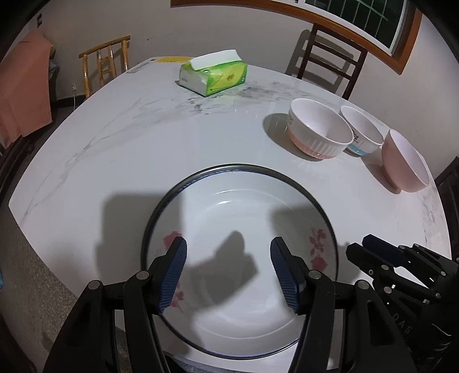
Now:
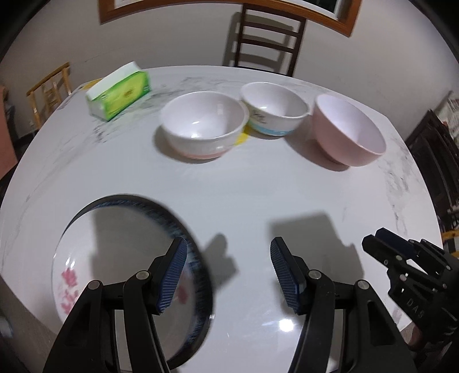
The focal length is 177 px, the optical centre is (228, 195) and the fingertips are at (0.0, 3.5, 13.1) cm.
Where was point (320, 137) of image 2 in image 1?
[388, 164]
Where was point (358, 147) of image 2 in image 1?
[416, 177]
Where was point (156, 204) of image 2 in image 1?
[296, 184]
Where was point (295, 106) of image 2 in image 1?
[372, 134]
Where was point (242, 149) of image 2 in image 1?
[338, 159]
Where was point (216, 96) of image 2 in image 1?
[326, 109]
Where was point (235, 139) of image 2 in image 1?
[342, 149]
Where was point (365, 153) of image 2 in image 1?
[419, 182]
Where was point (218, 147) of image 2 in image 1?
[335, 151]
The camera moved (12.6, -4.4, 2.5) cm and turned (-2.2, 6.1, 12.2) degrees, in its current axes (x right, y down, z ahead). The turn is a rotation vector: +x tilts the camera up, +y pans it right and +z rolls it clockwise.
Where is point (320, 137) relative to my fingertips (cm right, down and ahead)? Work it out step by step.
Same point in image 1: (388, 164)
Lens distortion: too large to triangulate
Estimated depth ≈ 23.7 cm
Right of the camera ≈ 14.2 cm
Down from the camera ≈ -8.9 cm
From the fingertips = (right, down, depth) − fingertips = (14.2, -8.9, 23.7) − (0.0, 3.5, 13.1) = (14.2, -12.4, 10.6) cm
Would the fingertips close on that exact spot? no
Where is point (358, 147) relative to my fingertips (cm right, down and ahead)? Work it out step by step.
Same point in image 1: (416, 177)
Lens distortion: too large to triangulate
Estimated depth ≈ 18.4 cm
Right of the camera ≈ 17.5 cm
Down from the camera ≈ -6.5 cm
From the fingertips = (right, down, depth) − fingertips = (17.5, -6.5, 18.4) − (0.0, 3.5, 13.1) = (17.5, -10.0, 5.3) cm
Would the fingertips close on that exact spot? no
